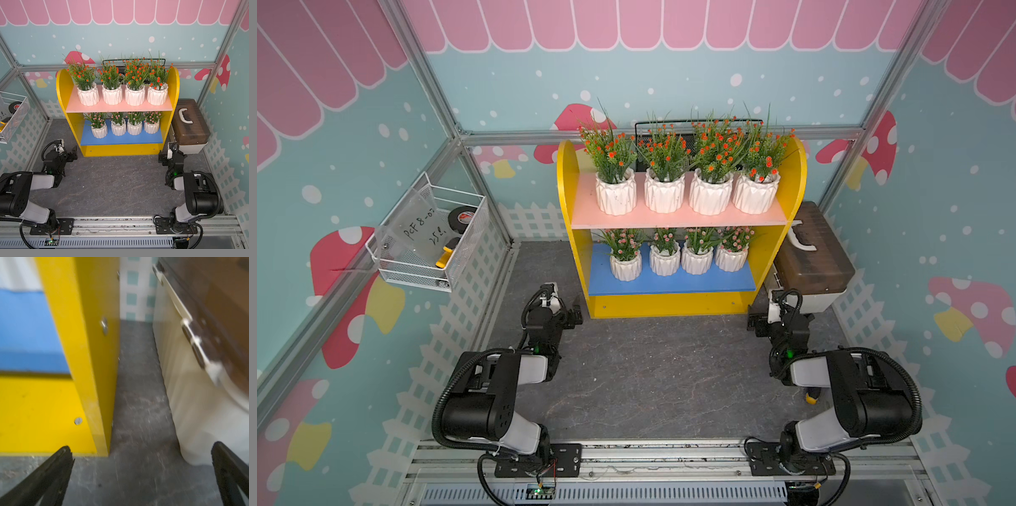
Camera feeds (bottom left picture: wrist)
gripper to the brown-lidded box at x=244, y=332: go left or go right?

right

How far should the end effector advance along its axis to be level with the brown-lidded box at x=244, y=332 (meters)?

0.015

